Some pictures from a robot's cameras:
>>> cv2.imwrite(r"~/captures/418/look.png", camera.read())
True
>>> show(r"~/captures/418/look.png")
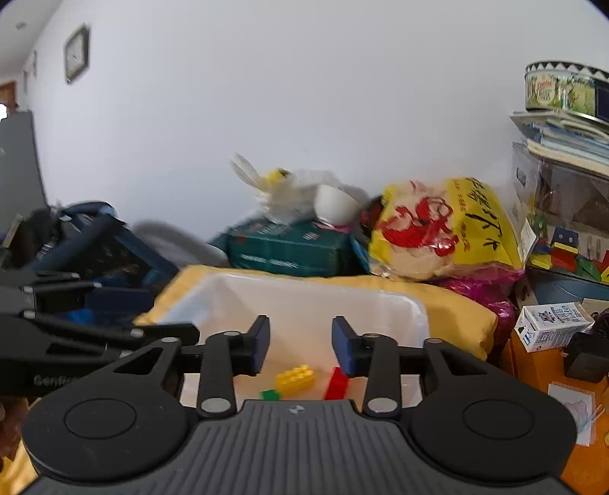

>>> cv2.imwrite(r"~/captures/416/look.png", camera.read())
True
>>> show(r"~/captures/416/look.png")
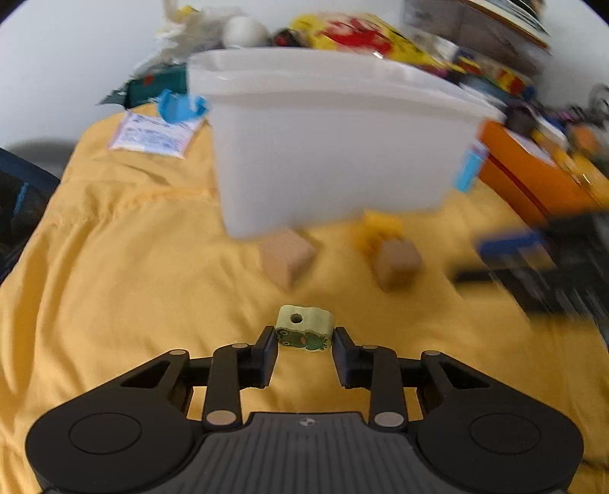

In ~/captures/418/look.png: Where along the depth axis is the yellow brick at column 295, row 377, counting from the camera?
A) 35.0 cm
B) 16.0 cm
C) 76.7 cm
A)
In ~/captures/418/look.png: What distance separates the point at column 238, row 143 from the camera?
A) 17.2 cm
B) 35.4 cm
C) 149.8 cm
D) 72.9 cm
D)
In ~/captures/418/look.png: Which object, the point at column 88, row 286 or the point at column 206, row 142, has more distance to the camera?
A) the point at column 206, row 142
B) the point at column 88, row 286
A)
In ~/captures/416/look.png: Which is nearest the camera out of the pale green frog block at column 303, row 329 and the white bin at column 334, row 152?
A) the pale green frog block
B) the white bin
A)
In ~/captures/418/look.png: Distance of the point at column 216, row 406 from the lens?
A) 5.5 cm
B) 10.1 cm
A)
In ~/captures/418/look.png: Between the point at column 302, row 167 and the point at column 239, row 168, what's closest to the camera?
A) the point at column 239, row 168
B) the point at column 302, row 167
A)
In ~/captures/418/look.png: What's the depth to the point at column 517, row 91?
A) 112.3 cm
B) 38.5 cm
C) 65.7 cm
B)
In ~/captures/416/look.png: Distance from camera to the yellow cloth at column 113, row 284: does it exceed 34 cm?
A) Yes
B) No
B)
